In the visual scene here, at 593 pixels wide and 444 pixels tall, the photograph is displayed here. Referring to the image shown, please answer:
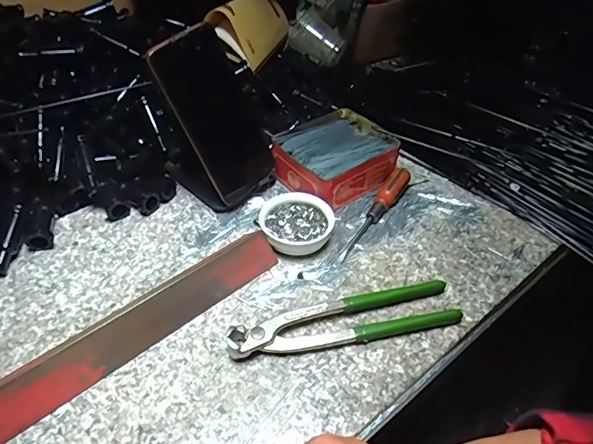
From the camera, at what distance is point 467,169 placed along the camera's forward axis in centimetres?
53.9

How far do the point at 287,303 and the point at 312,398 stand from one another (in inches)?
3.57

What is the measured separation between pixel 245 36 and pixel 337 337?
1.371 feet

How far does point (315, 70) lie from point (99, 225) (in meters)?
0.42

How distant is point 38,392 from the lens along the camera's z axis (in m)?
0.33

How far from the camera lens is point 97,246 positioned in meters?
0.46

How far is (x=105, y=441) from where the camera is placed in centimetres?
32.2

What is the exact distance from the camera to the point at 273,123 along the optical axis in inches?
23.08

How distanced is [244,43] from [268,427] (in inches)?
18.55

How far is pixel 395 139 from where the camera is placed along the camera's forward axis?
1.739 ft

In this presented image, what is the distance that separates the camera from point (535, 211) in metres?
0.51

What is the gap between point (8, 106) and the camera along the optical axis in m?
0.50

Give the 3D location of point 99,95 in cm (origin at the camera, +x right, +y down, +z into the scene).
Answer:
(-21.8, -14.0, 51.0)

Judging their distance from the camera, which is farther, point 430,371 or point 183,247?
point 183,247

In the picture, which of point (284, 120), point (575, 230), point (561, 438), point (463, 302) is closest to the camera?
point (561, 438)

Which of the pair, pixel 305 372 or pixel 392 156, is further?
pixel 392 156

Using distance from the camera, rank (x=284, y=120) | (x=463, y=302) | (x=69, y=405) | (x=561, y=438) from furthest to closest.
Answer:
(x=284, y=120) > (x=463, y=302) > (x=69, y=405) > (x=561, y=438)

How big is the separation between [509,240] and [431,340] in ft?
0.53

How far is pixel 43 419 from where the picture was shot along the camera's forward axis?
0.33 m

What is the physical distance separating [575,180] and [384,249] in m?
0.23

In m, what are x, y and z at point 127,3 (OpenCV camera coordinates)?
(-0.232, -0.301, 0.635)

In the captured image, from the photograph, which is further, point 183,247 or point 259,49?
point 259,49

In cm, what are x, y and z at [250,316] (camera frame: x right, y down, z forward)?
(-4.0, 8.2, 40.2)
